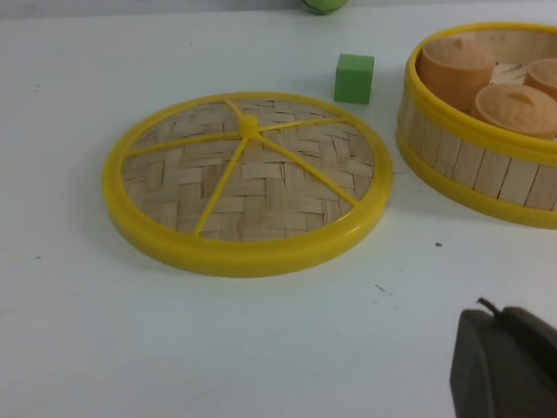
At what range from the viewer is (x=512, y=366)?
92 mm

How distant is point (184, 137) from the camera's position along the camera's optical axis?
0.40m

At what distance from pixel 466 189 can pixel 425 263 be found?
77mm

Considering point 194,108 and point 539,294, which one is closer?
point 539,294

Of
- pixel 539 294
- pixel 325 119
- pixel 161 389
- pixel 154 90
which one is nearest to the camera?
pixel 161 389

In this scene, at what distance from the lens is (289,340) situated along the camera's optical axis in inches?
11.71

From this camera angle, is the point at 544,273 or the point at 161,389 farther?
the point at 544,273

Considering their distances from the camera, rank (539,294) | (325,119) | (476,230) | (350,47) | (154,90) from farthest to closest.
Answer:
(350,47) → (154,90) → (325,119) → (476,230) → (539,294)

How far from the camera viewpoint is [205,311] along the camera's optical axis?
0.31 metres

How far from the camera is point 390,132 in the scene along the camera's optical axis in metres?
0.47

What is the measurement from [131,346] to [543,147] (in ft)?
0.93

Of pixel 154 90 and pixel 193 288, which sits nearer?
pixel 193 288

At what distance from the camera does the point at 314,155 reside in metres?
0.39

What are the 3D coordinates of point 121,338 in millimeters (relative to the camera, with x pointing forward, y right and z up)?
(298, -89, -73)

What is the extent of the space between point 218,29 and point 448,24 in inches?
11.44

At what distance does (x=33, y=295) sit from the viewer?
0.32m

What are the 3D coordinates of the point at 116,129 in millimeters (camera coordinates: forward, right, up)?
(472, -144, 71)

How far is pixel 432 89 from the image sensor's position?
1.425ft

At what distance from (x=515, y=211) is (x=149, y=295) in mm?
259

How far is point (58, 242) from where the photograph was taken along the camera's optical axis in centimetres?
35.9

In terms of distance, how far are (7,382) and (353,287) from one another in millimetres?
200

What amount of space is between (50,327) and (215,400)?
4.29 inches

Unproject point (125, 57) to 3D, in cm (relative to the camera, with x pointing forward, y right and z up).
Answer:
(58.6, -16.9, 16.8)
